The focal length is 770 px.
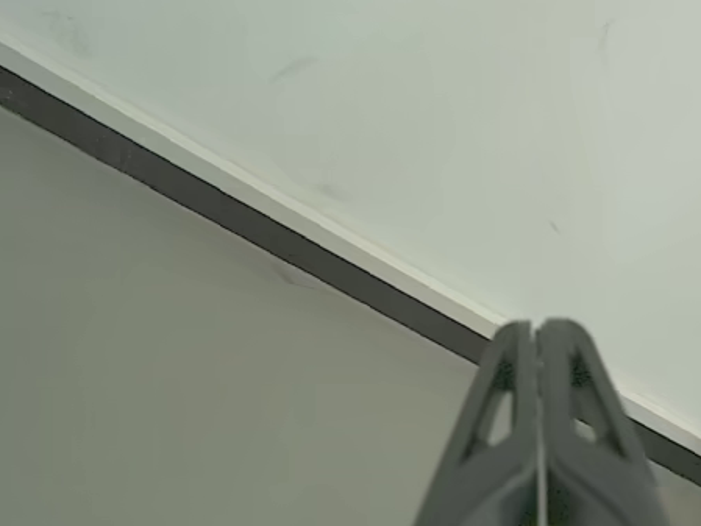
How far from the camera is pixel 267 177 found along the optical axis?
755 mm

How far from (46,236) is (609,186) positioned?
19.18 inches

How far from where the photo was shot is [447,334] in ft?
2.647

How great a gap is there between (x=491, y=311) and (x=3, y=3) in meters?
0.514

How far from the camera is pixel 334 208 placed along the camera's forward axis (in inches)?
29.83

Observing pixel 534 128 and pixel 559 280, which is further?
pixel 559 280

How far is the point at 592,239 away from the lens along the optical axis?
2.304 ft

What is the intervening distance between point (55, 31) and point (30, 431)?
347mm

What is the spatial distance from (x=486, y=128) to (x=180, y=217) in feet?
1.021

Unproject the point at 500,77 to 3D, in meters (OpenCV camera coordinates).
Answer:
(0.127, -0.158, 0.637)

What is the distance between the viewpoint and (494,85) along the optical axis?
642 millimetres

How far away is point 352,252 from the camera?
30.41 inches

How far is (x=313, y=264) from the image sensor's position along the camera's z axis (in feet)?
2.608

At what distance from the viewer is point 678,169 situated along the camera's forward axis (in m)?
0.638

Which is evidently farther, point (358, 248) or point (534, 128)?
point (358, 248)

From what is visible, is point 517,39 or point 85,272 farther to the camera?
point 85,272

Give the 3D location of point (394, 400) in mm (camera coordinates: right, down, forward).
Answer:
(44, 134, 745)

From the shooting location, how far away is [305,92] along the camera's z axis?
0.695 m

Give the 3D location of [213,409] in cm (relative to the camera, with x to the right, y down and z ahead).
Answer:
(-10.8, 12.1, 65.7)

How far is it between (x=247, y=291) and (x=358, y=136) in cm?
18.4

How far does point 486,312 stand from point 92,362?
363 millimetres
